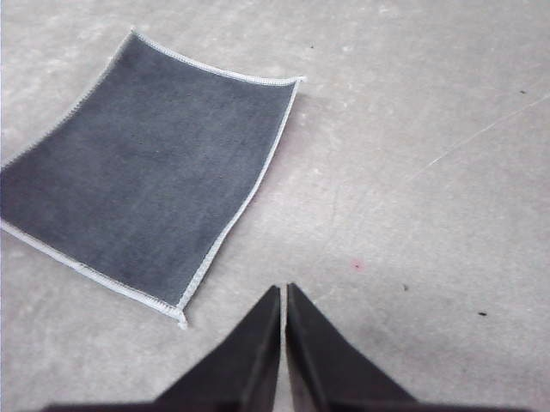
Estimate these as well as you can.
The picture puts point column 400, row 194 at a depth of 332 millimetres.
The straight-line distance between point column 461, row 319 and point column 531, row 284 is 62 millimetres.
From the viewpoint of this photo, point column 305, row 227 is 319 millimetres away.
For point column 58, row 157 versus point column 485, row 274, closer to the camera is point column 485, row 274.
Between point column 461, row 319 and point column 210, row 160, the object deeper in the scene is point column 210, row 160.
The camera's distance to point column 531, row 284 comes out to 284 millimetres.
